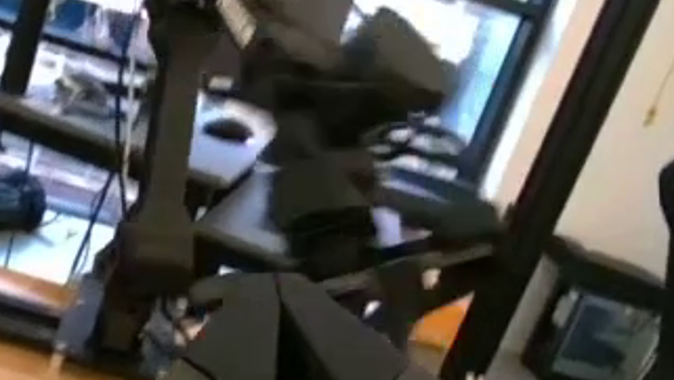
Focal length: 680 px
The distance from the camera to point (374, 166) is 18 inches.
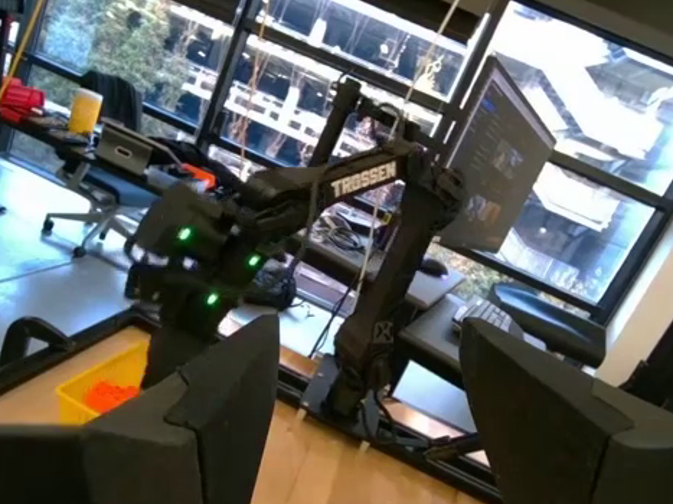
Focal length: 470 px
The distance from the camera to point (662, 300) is 115 inches.
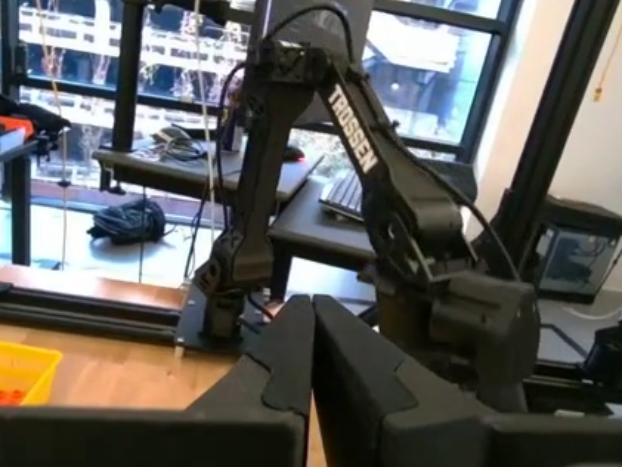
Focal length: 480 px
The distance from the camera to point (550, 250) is 134 inches.
